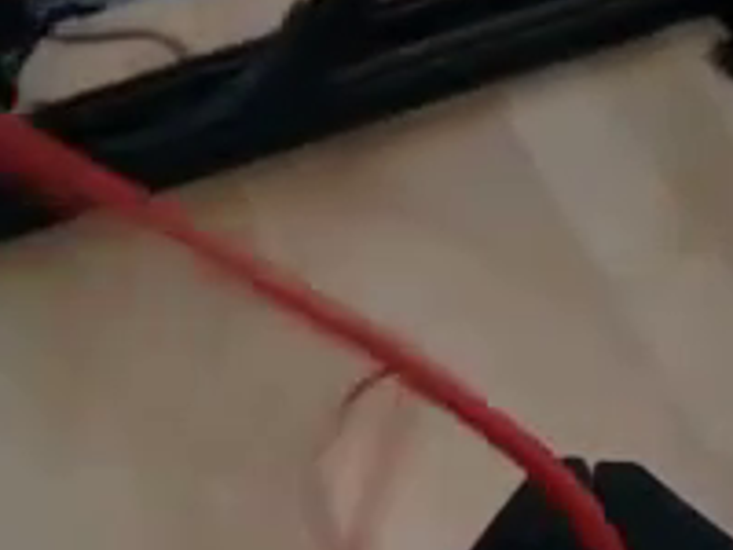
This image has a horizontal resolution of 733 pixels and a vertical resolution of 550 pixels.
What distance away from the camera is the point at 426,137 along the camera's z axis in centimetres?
55.5

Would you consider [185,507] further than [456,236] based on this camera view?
No

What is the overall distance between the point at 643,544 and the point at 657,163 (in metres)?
0.44

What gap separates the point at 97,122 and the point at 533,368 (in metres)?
0.26

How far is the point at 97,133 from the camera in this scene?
0.58 meters

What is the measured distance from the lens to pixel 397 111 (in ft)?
1.88

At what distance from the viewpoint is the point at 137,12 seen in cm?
66.7

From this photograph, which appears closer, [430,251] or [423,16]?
[430,251]

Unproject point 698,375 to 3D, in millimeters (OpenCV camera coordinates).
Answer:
(120, 36, 418)

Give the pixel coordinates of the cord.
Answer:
[580,493]

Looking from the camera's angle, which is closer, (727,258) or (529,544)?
(529,544)

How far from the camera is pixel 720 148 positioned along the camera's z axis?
0.50 meters

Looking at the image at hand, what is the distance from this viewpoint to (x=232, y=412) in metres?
0.46

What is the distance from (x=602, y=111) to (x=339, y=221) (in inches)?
5.17

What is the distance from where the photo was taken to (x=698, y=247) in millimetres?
464

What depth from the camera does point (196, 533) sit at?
0.42 metres

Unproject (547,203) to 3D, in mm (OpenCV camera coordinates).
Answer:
(78, -30, 502)

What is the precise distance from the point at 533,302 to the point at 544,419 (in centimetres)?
5.9
